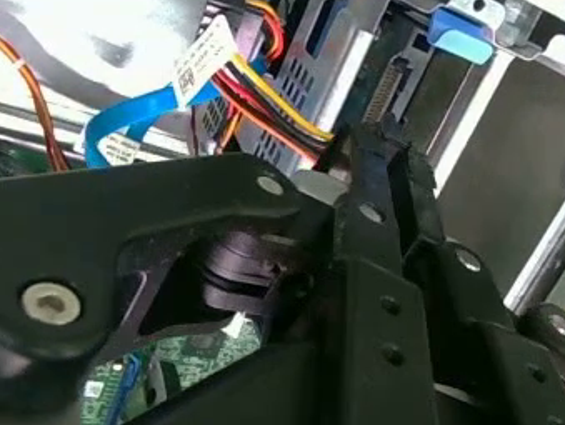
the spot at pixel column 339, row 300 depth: 9.0 cm.
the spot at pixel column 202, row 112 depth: 28.9 cm.
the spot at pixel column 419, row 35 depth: 17.5 cm.
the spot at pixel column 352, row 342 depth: 8.0 cm.
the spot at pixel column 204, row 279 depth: 11.0 cm.
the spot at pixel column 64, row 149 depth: 31.6 cm.
